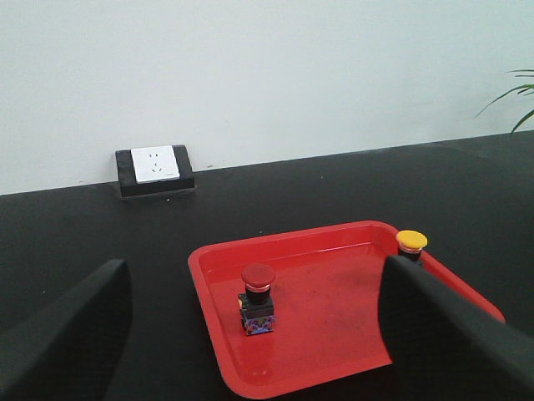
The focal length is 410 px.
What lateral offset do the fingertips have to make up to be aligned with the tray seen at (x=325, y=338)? Right by 8.2 cm.
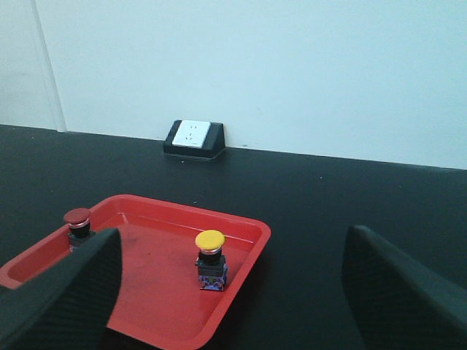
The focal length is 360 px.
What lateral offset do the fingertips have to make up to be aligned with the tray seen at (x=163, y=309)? Left by 8.6 cm.
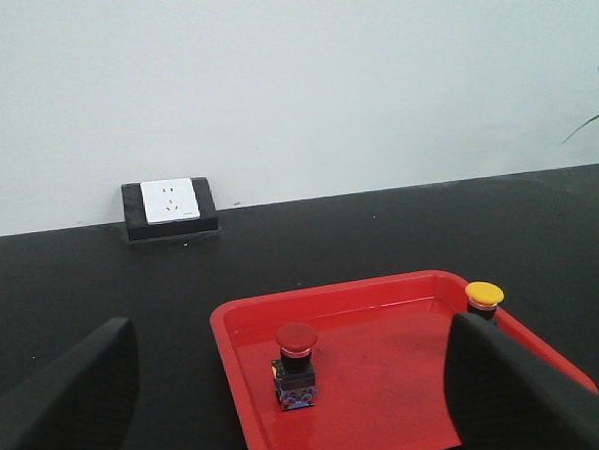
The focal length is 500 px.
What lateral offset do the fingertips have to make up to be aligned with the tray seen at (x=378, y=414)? Right by 8.2 cm.
